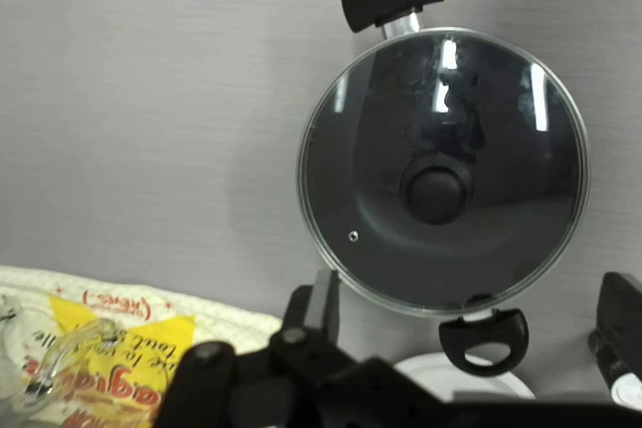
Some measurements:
To fit around the dark round knob, the fingers should spread 49mm.
The physical width of the pot handle at (x=499, y=329) comes out to 55mm.
The physical length of the pot handle at (x=499, y=329) comes to roughly 81mm.
Weighing the pot handle at (x=499, y=329) against the dark round knob for camera distance, the nearer is the dark round knob.
